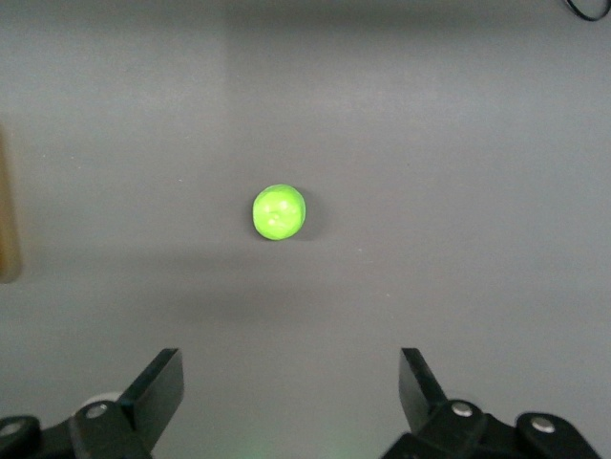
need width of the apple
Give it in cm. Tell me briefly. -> 7.3 centimeters wide.
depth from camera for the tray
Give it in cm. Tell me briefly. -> The tray sits about 57.4 centimeters away.
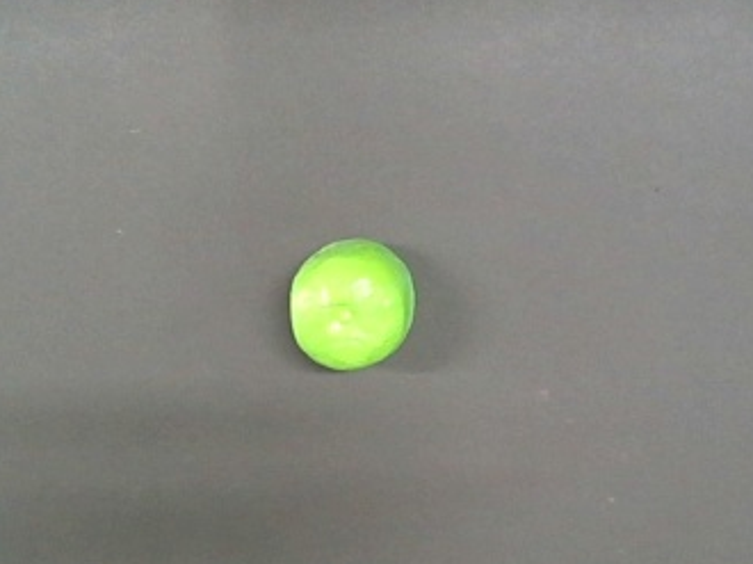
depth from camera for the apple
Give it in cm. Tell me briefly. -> The apple sits about 49.8 centimeters away.
